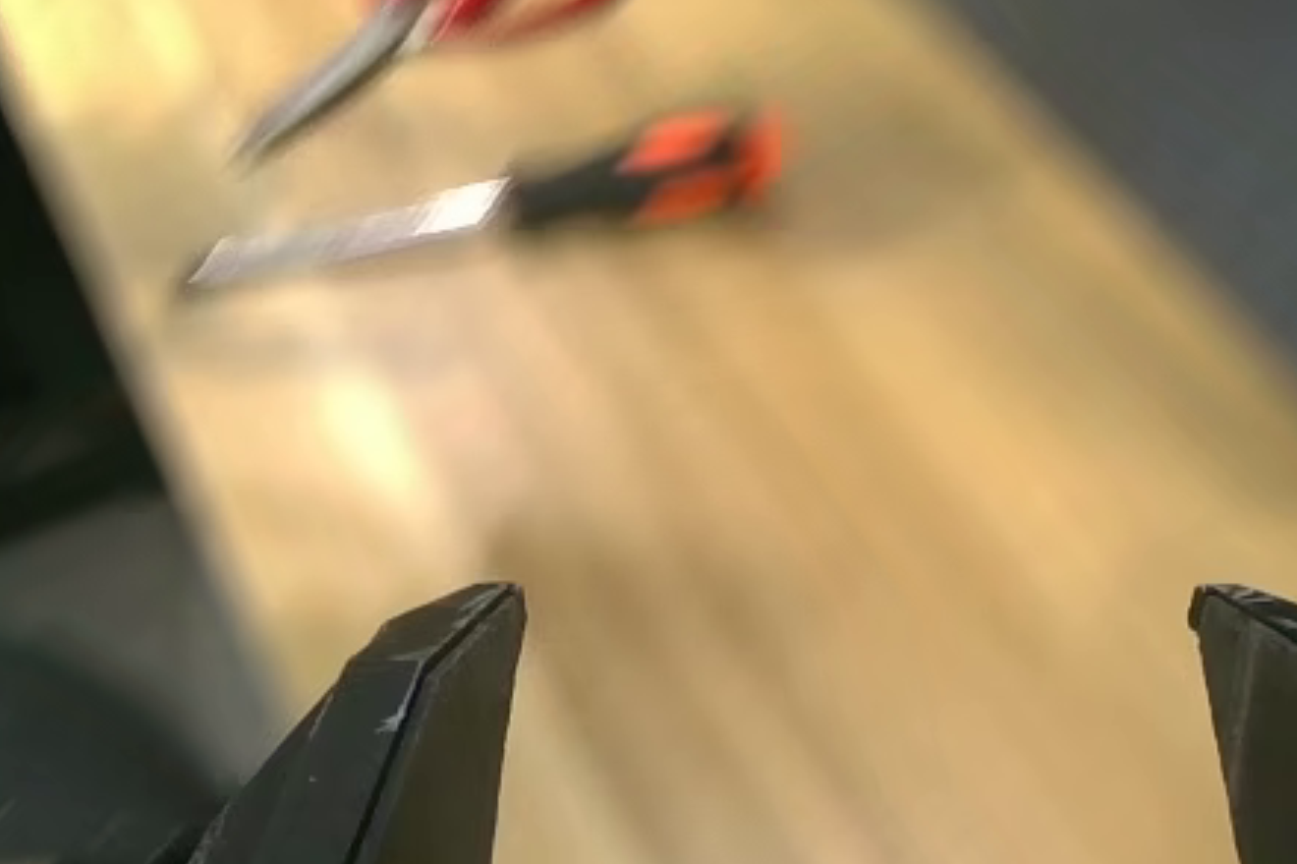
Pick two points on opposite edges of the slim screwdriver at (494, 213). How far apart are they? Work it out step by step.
True size ≈ 18.3 cm
Edges: (194, 288), (780, 142)
Size in the image = √((780 − 194)² + (288 − 142)²) = 604 px
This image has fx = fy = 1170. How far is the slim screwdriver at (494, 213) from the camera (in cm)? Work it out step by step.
Depth = focal length × true size ÷ size in the image = 1170 × 18.3 ÷ 604 = 35.4 cm
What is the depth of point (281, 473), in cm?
30.2
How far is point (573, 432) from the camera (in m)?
0.318
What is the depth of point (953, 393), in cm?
33.6
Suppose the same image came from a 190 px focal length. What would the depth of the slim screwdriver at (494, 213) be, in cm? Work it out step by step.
Depth = focal length × true size ÷ size in the image = 190 × 18.3 ÷ 604 = 5.8 cm
